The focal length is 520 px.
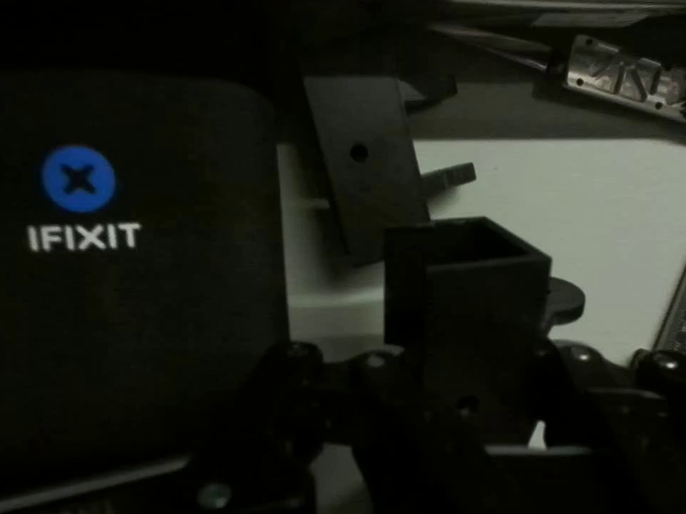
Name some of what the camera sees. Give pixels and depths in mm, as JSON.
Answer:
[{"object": "drawer", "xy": [589, 208], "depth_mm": 220}, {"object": "dark case", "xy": [140, 308], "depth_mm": 184}, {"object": "black block", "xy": [486, 308], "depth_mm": 123}]

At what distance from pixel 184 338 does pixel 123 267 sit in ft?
0.103

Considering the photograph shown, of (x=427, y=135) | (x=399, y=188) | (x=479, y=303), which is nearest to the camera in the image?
(x=479, y=303)

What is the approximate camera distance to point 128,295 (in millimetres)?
182

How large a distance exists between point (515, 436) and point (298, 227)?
0.116 meters

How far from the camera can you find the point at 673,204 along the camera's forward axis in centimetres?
22.2

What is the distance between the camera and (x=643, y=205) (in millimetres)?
221

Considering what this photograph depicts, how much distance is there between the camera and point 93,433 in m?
0.186

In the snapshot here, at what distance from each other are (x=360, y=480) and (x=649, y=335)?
0.480 ft

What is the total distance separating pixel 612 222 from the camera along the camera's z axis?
222mm

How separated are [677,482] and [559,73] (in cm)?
16.8

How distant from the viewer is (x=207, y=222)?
0.600ft

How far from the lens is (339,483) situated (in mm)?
226

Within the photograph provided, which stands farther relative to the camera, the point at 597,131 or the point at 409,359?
the point at 597,131

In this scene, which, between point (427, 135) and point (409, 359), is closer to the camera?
point (409, 359)

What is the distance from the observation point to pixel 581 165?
0.217 metres

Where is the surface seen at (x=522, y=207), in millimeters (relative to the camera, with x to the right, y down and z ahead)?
(76, -21, 218)

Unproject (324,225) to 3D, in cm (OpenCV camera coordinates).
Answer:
(-0.7, -1.3, 21.4)
